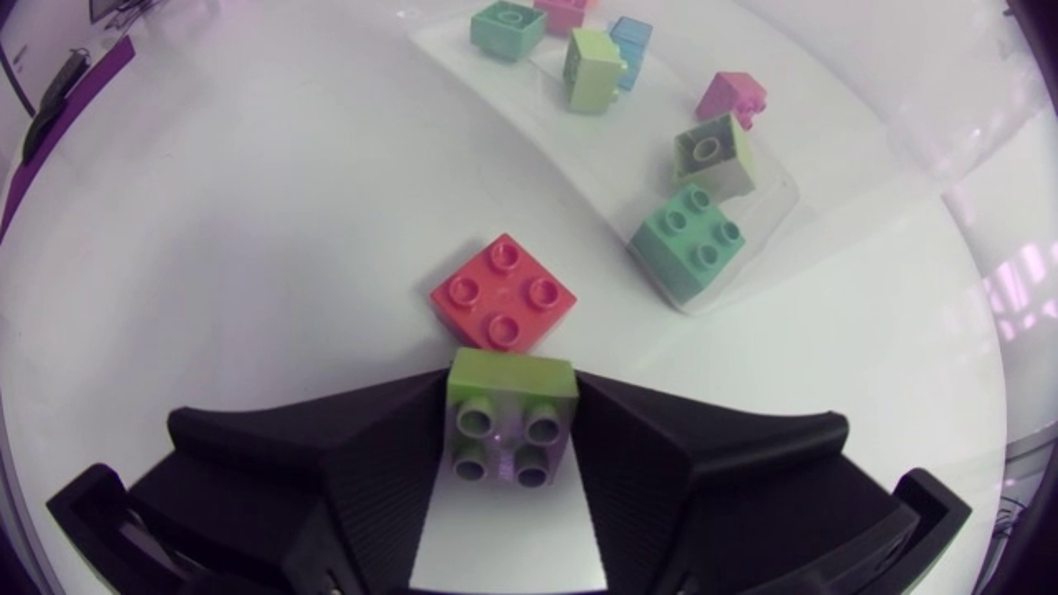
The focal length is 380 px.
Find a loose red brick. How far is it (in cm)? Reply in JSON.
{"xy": [503, 293], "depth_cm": 10.8}
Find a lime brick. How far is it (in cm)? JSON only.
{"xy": [511, 422], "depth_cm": 11.0}
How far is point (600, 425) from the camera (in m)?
0.092
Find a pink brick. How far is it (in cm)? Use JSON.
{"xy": [729, 95], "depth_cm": 15.2}
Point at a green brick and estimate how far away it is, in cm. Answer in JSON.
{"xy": [691, 240], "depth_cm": 11.9}
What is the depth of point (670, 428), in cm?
6.4
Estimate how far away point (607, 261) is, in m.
0.138
